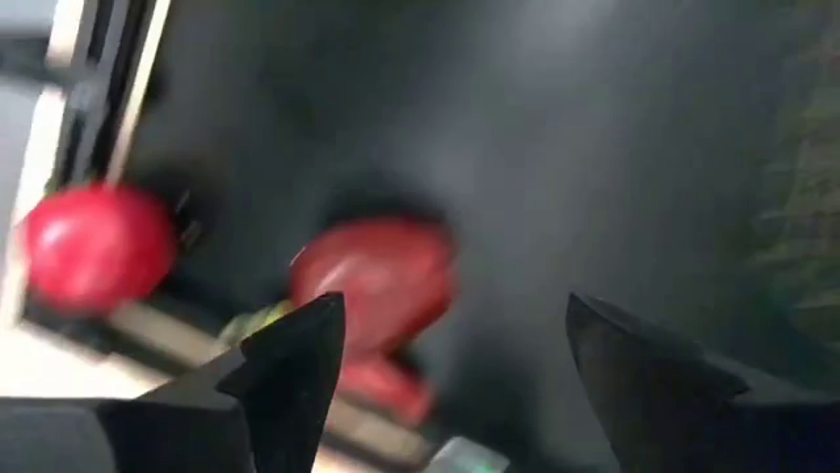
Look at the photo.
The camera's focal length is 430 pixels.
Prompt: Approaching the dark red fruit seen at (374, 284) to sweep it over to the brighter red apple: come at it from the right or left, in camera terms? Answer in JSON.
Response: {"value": "right"}

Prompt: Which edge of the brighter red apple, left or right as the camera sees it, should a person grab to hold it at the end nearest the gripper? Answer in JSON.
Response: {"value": "right"}

